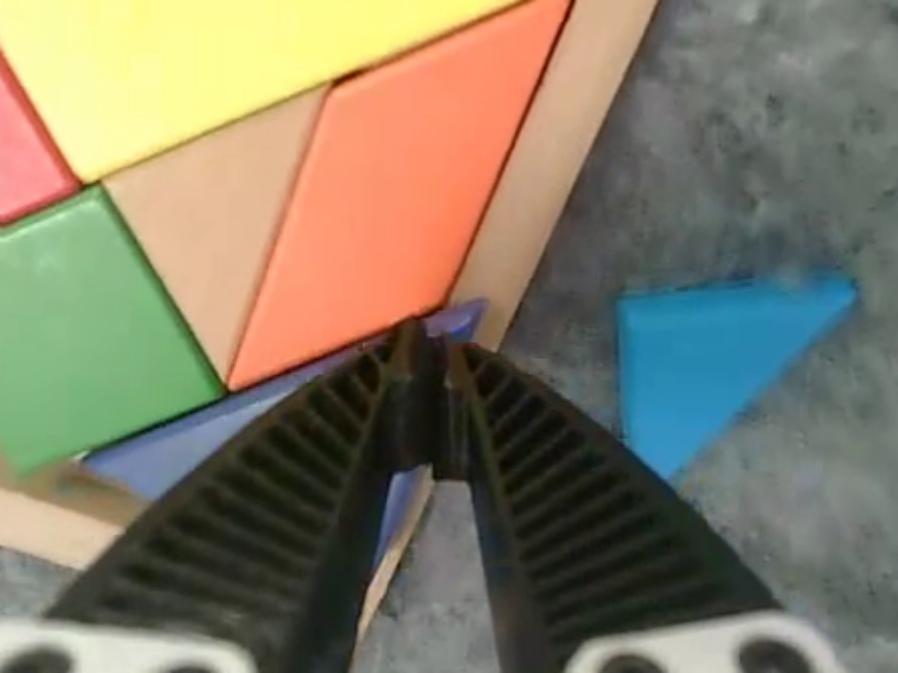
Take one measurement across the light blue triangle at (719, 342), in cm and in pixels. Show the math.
Physical size ≈ 2.0 cm
Endpoints: (671, 291), (762, 387)
Size in pixels = √((762 - 671)² + (387 - 291)²) = 132 px
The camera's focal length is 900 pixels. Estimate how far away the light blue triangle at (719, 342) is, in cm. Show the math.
Depth = focal length × physical size / size in pixels = 900 × 2.0 / 132 = 13.6 cm
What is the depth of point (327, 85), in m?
0.123
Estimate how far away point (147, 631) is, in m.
0.076
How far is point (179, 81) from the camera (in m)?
0.123
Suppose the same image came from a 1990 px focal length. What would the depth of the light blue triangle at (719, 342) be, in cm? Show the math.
Depth = focal length × physical size / size in pixels = 1990 × 2.0 / 132 = 30.2 cm
